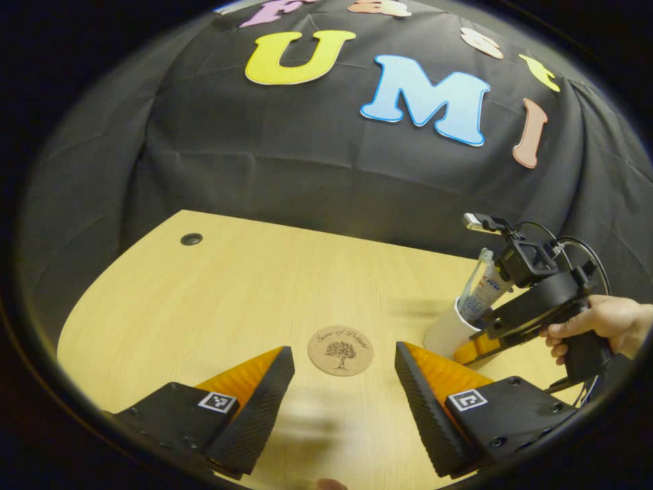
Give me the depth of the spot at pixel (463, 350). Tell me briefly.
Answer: From the lens, the spot at pixel (463, 350) is about 23.1 centimeters away.
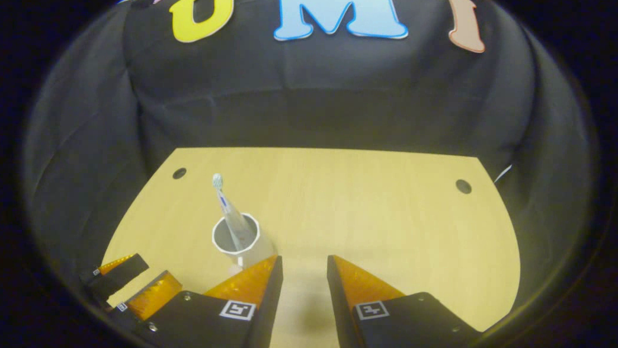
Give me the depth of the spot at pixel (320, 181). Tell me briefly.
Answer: From the lens, the spot at pixel (320, 181) is about 48.1 centimeters away.
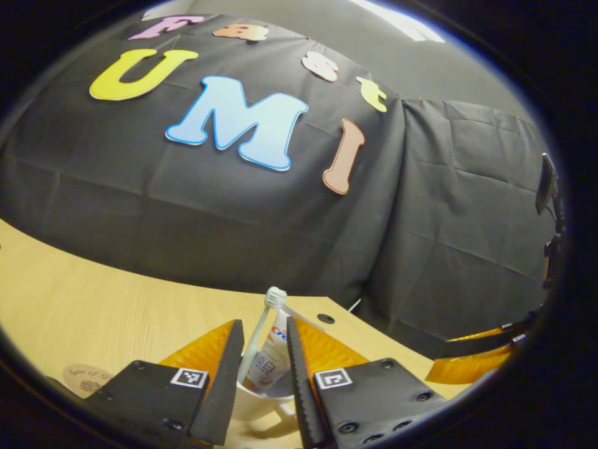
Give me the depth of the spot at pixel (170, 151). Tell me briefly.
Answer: From the lens, the spot at pixel (170, 151) is about 45.1 centimeters away.
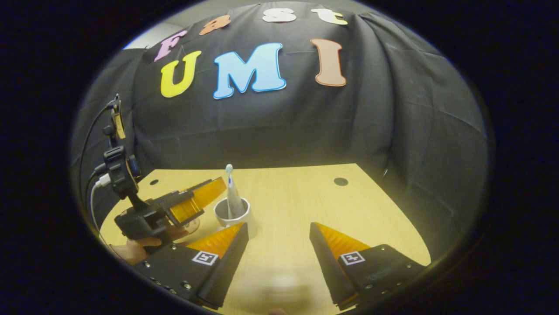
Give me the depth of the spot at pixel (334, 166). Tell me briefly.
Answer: From the lens, the spot at pixel (334, 166) is about 60.7 centimeters away.
